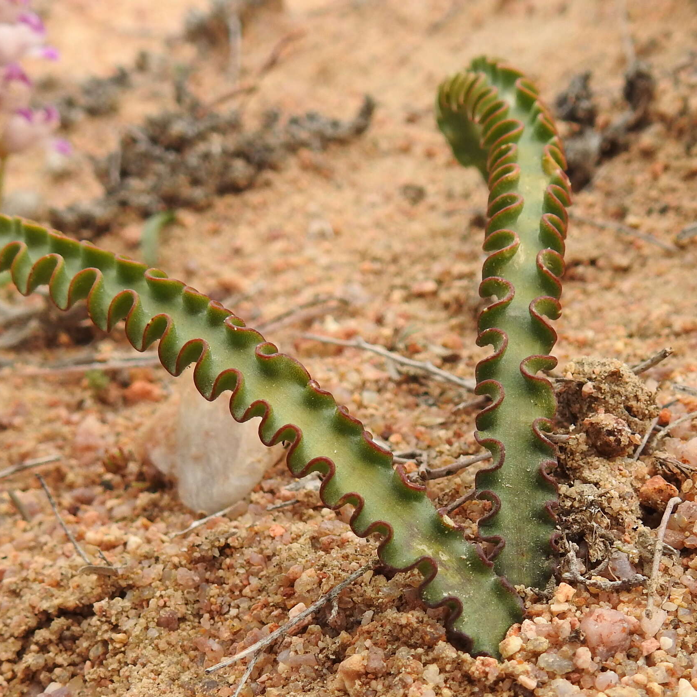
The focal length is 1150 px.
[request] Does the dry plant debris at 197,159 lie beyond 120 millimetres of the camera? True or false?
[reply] True.
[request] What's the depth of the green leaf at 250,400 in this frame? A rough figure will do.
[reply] Approximately 130 millimetres.
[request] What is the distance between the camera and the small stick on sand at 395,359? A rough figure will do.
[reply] Approximately 162 millimetres.
